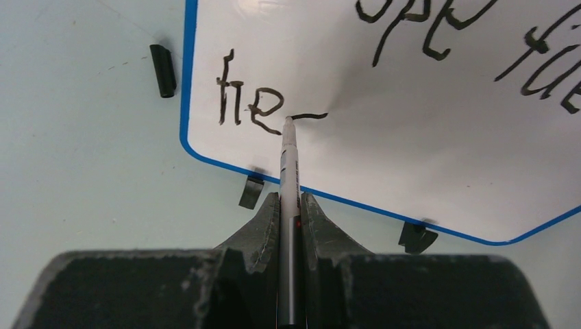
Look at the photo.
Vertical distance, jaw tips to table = 11.1 centimeters
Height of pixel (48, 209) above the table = 0.0 centimeters
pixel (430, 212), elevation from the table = 3.5 centimeters
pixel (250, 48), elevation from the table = 9.9 centimeters
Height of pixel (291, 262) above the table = 16.1 centimeters
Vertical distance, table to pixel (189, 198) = 0.0 centimeters
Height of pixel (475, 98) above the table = 11.2 centimeters
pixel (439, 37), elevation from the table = 12.9 centimeters
